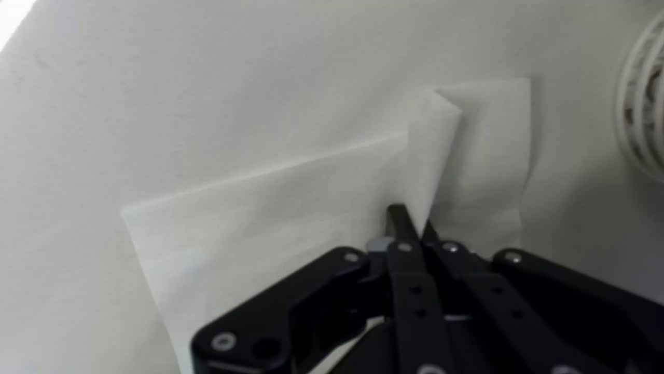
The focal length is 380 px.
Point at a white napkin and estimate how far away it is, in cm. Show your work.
Pixel: (224, 235)
Edges: (152, 292), (529, 148)
Span in the image = √((529 - 152)² + (292 - 148)²) = 404 px
Physical span ≈ 18.0 cm
Depth = focal length · physical span / span in the image = 380 · 18.0 / 404 = 16.9 cm
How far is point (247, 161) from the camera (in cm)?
15.9
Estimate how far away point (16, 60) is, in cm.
14.0
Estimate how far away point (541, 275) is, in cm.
11.0
